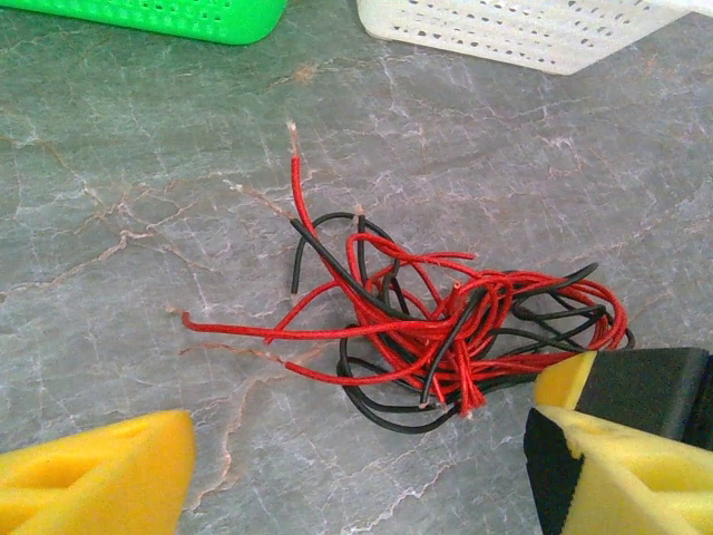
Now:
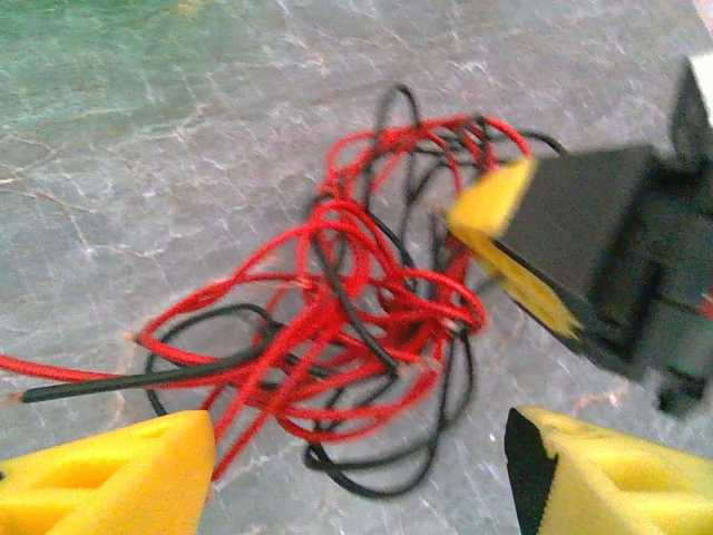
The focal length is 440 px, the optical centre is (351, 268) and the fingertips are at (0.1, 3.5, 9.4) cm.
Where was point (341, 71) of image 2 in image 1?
[439, 142]
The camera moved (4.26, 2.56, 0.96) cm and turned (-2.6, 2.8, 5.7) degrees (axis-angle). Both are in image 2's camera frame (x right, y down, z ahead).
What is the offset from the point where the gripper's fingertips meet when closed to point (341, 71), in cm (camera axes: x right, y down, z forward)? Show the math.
In image 1: (439, 142)
Lens distortion: small
With the camera's turn undone = (439, 142) rotated by (2.6, -2.8, -5.7) degrees = (404, 114)
Disparity in x = 404 - 341 = 63 px
Pixels from centre = 404 - 351 = 53 px
Depth = (focal length * move right - pixels from centre * move ahead) / disparity = (440 * 4.26 - 53 * 0.96) / 63 = (1874.4 - 50.88) / 63 = 1823.52 / 63 = 28.9 cm
Right of the camera = (x - centre x) * depth / focal length = (341 - 351) * 28.9 / 440 = -0.7 cm
Down from the camera = (y - centre y) * depth / focal length = (71 - 268) * 28.9 / 440 = -12.9 cm
From the fingertips = (right, down, depth) - fingertips = (-0.7, -12.9, 28.9) - (0.1, 3.5, 9.4) = (-0.8, -16.4, 19.5) cm
Between the fingers? no
